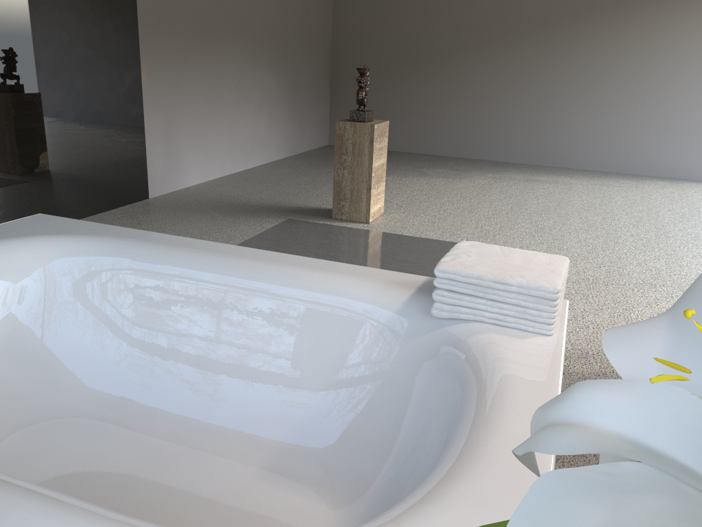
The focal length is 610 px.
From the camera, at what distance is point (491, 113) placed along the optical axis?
7.20 m

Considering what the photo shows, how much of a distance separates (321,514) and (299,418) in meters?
0.29

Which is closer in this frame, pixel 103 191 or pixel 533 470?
pixel 533 470

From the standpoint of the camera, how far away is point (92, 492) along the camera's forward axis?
1.58 meters

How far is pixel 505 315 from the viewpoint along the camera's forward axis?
4.99 ft

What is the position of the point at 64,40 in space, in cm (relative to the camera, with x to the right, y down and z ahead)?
(-178, -135, 378)

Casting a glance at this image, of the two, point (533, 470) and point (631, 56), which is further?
point (631, 56)

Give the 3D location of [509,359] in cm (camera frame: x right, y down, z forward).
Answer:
(35, 23, 136)

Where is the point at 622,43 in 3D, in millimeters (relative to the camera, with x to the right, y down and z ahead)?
(2912, -2294, 6529)

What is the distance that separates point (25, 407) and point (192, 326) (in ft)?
1.86

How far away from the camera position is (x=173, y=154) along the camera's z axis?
16.3 feet

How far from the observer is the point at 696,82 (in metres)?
6.39

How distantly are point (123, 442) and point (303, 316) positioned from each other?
64 cm

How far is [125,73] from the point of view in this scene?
4.32 m

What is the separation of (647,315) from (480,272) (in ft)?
5.98

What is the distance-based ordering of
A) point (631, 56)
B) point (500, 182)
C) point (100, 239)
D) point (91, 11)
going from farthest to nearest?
1. point (631, 56)
2. point (500, 182)
3. point (91, 11)
4. point (100, 239)

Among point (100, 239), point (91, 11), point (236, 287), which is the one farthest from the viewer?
point (91, 11)

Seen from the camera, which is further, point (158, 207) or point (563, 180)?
point (563, 180)

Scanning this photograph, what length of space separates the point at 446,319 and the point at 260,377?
23.6 inches

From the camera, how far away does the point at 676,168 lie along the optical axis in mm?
6679

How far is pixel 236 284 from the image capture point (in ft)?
6.19

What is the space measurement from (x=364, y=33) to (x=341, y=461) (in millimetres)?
6685

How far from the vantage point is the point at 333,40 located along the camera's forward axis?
762cm
